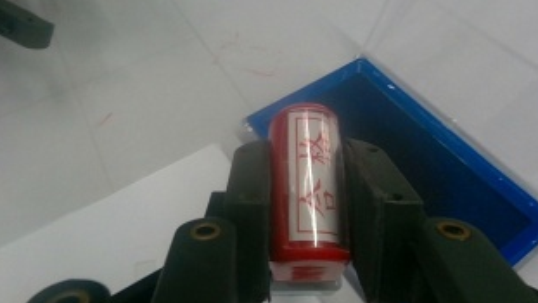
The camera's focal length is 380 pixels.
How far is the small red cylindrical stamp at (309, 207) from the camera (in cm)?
9.9
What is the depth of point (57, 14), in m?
0.296
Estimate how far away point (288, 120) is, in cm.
10.3
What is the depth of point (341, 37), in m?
0.265
